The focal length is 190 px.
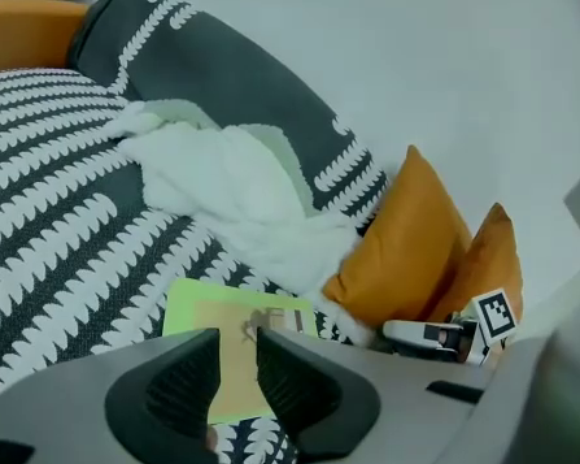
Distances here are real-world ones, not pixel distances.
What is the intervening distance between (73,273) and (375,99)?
677 mm

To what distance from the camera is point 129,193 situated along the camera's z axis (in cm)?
22.5

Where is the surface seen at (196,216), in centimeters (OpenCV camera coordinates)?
(-15.1, -2.6, 29.6)

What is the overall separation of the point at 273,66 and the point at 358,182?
1.125 feet

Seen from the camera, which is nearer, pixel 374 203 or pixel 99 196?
pixel 99 196

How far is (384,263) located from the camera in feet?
1.321

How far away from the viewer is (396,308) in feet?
1.332

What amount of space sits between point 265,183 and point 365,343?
0.435 m

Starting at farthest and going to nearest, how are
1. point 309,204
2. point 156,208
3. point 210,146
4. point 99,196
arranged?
1. point 309,204
2. point 210,146
3. point 156,208
4. point 99,196

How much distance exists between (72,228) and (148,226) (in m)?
0.103

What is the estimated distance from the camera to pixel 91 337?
11.7 cm

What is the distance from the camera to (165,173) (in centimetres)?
25.3

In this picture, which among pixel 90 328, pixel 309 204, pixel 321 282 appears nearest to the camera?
pixel 90 328

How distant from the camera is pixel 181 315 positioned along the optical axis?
19.4 centimetres

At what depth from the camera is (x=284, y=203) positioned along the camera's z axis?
0.401 metres

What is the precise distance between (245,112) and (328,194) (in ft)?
0.903

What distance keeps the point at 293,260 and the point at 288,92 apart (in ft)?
1.230

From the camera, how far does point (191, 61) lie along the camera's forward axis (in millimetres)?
339

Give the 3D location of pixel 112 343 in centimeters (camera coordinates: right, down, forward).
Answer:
(-17.4, 11.9, 13.1)

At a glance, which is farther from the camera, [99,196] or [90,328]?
[99,196]

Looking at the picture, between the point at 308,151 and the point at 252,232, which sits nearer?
the point at 252,232

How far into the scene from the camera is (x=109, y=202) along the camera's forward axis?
7.69 inches

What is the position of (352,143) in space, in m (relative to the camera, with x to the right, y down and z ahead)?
(0.157, -0.210, 0.464)
